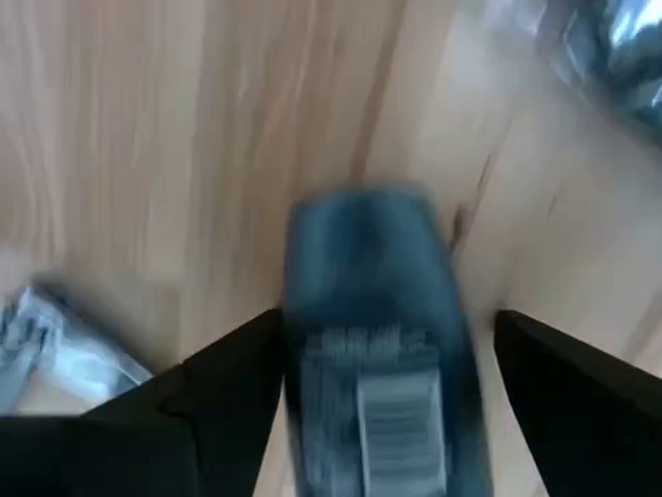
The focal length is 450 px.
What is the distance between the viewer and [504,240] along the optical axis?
100 millimetres

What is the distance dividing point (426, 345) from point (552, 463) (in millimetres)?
31

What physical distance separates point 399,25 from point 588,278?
7.1 cm

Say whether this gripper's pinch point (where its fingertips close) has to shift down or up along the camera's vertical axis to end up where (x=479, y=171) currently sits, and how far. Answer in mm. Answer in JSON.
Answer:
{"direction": "up", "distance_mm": 35}

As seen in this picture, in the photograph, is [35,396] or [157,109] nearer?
[157,109]

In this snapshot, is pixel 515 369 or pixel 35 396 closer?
pixel 515 369

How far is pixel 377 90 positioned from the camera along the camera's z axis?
87 millimetres

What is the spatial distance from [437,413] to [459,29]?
0.071 m

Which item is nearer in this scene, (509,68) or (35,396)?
(509,68)

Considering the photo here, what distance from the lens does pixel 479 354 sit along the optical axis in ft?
0.370

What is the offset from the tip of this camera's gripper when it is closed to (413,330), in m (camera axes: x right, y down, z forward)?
(0.000, -0.004, -0.025)

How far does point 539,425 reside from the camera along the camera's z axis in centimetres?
8.3

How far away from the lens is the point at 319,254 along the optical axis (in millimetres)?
91

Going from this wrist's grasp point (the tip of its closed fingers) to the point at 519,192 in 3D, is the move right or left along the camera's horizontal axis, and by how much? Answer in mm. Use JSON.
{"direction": "right", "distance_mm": 25}

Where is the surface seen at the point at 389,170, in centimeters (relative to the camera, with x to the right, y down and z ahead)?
(1.2, -1.6, 9.3)

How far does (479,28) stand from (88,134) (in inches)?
3.11

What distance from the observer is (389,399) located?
81 mm

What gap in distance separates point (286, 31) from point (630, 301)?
10.0 cm

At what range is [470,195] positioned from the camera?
0.312ft

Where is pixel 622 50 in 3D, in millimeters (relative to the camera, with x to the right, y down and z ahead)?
(53, -36, 79)

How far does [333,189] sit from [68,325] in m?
0.071

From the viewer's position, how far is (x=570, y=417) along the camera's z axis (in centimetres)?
7.4

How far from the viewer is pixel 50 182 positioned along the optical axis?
0.097 meters

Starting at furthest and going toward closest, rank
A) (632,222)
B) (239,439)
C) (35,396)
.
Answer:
(35,396), (632,222), (239,439)

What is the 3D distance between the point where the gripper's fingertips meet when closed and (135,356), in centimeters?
6.6

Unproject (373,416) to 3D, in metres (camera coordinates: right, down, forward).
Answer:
(0.008, 0.031, 0.081)

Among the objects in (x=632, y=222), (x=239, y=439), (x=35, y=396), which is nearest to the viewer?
(x=239, y=439)
